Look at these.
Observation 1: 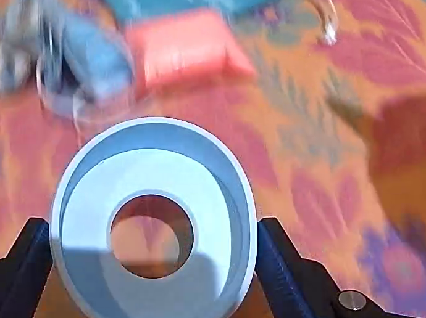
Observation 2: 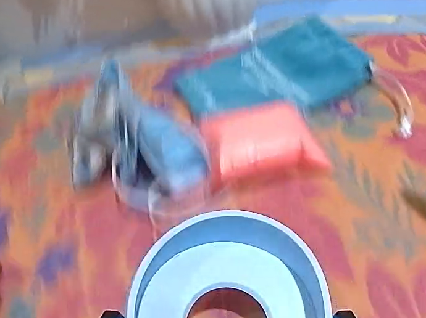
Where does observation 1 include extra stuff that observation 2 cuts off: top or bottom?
bottom
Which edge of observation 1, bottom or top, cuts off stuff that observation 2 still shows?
top
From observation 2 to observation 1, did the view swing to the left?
no
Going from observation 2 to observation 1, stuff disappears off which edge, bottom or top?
top
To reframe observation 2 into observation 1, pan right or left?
right
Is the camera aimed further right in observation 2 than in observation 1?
no
